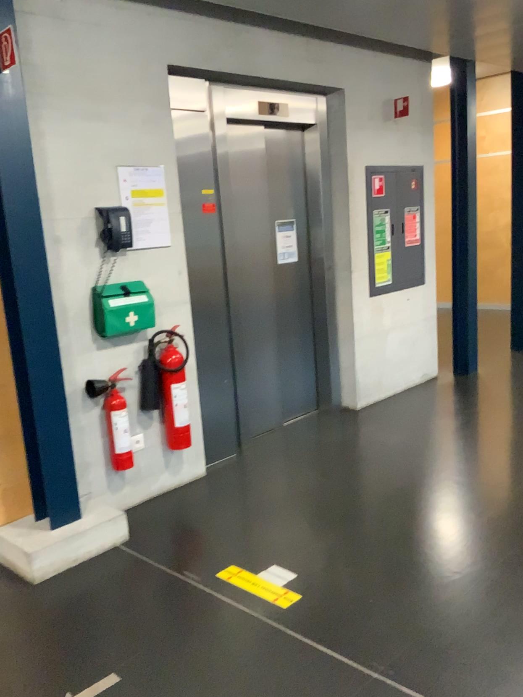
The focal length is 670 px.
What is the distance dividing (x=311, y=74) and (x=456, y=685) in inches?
146

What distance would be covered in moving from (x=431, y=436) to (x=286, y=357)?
1204 mm

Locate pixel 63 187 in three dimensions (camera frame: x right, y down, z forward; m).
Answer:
(-0.95, -0.77, 3.19)

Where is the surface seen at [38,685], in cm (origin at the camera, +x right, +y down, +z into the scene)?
(-74, 112, 222)

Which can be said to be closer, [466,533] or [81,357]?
[466,533]

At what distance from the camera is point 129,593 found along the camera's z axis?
2.75 meters

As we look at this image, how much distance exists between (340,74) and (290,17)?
79 cm

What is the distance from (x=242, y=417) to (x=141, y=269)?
4.69 ft

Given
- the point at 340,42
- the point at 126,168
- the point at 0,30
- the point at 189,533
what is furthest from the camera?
the point at 340,42

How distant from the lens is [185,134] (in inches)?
150

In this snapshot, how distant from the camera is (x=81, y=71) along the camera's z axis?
3209 millimetres

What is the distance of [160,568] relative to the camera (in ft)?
9.58

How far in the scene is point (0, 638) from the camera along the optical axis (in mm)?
2496

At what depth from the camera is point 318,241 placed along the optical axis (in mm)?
4979

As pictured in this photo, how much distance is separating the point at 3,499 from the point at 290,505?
4.65 ft

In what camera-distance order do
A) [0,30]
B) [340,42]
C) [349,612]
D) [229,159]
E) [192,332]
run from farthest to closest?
1. [340,42]
2. [229,159]
3. [192,332]
4. [0,30]
5. [349,612]

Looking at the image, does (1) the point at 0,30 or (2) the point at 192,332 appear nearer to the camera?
(1) the point at 0,30

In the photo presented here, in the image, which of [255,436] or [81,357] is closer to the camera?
[81,357]

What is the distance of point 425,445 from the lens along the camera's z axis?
4.18 metres

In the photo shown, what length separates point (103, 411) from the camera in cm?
339

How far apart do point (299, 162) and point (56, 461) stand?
284 centimetres

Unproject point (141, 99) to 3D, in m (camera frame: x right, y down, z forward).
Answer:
(-0.62, -1.29, 3.48)

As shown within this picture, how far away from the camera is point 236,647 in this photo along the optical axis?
2.36m
